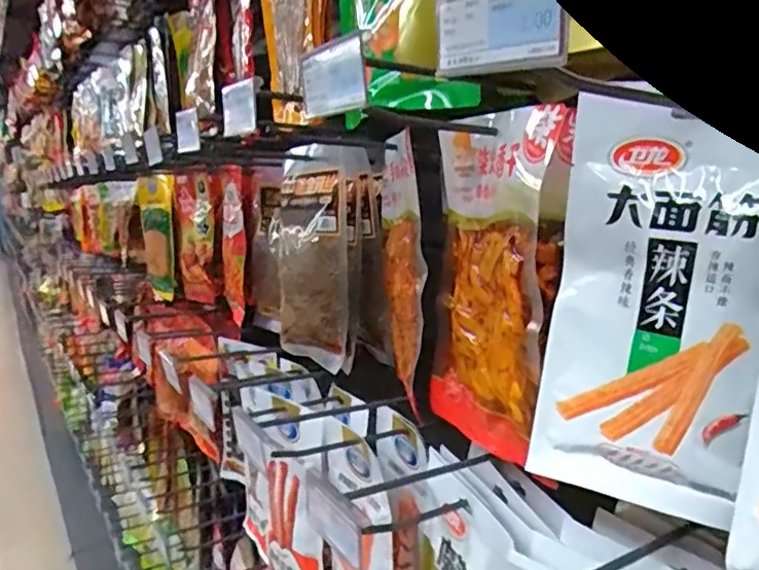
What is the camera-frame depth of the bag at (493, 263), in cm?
47.3
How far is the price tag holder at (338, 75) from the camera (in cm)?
37.8
